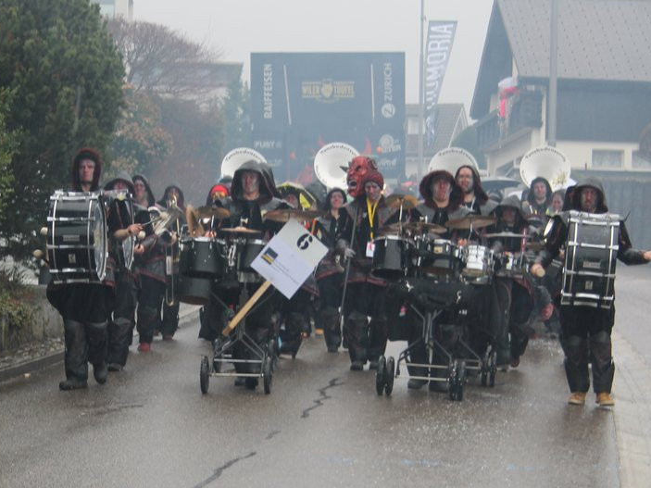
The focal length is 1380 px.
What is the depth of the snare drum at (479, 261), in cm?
1220.3
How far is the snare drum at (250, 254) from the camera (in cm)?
1241.4
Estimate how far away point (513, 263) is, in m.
13.945
